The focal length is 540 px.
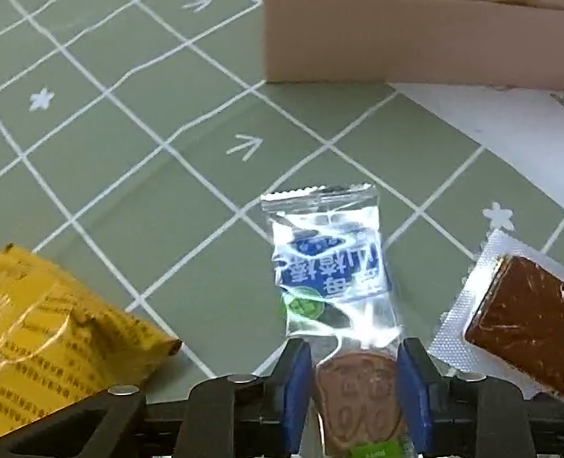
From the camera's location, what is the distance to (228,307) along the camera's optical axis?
18.8cm

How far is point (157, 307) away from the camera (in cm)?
18.8

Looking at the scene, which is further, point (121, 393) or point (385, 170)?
point (385, 170)

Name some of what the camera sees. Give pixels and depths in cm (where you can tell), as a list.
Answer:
- bench [62, 109]: 23.8 cm
- clear-wrapped snack [344, 319]

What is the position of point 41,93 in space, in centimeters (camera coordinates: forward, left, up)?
(24.5, 12.1, 6.6)

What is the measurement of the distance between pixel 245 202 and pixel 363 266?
0.06 m

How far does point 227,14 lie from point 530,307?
0.21 metres

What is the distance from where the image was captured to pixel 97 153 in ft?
0.74

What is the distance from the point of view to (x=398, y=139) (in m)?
0.23

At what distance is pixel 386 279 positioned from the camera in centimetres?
16.2

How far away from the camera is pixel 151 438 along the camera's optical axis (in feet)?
0.29

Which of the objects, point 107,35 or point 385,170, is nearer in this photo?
point 385,170

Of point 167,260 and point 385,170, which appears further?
point 385,170

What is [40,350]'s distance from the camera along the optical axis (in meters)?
0.14

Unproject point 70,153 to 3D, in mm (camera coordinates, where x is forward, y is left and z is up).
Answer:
(225, 94, 33)

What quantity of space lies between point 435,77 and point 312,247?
0.12 metres

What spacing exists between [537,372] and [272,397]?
0.379 ft

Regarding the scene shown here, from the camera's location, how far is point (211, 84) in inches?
9.65
